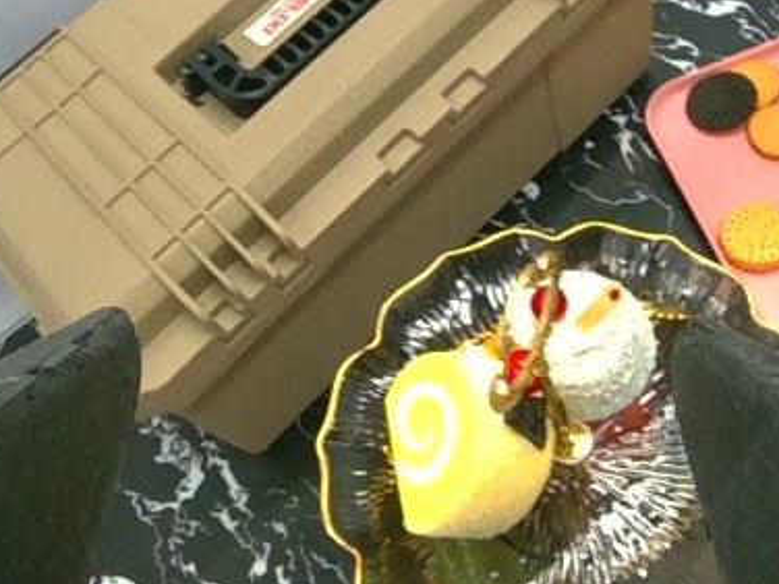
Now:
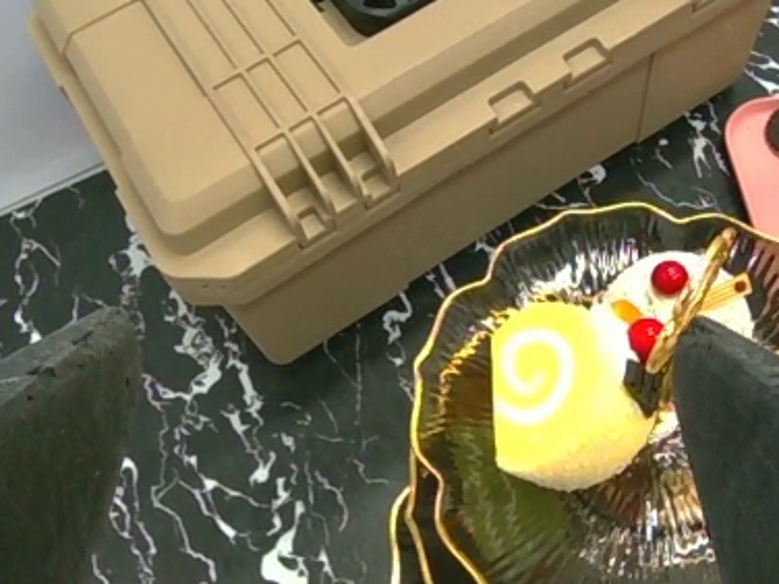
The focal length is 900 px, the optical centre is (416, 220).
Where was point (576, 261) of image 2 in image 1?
[466, 300]
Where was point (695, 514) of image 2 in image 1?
[623, 534]
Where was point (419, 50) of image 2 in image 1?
[295, 123]
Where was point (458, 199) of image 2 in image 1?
[388, 251]
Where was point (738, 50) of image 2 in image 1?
[638, 38]
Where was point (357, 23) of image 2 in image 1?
[237, 109]
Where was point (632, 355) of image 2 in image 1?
[507, 391]
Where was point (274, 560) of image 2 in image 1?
out of view
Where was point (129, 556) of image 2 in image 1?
out of view
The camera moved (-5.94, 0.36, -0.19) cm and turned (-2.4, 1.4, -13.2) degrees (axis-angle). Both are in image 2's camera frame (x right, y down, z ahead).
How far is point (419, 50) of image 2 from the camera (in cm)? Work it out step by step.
Match in image 1: (295, 123)
Lens distortion: small
With the camera's turn undone = (295, 123) rotated by (2.4, -1.4, 13.2) degrees = (302, 57)
Shift in x = 302 - 419 = -117 px
Pixels from centre = 302 - 416 = -114 px
Depth = (focal length · move right - pixels from centre · move ahead) / shift = (900 · (-5.94) - (-114) · (-0.19)) / (-117) = (-5346 - 21.66) / (-117) = -5367.66 / (-117) = 45.9 cm
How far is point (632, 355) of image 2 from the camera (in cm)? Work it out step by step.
Match in image 1: (507, 391)
Lens distortion: small
With the camera's turn undone = (507, 391) rotated by (2.4, -1.4, 13.2) degrees = (448, 366)
Shift in x = 448 - 632 = -184 px
Pixels from centre = 448 - 416 = 32 px
Depth = (focal length · move right - pixels from centre · move ahead) / shift = (900 · (-5.94) - 32 · (-0.19)) / (-184) = (-5346 - (-6.08)) / (-184) = -5339.92 / (-184) = 29.0 cm
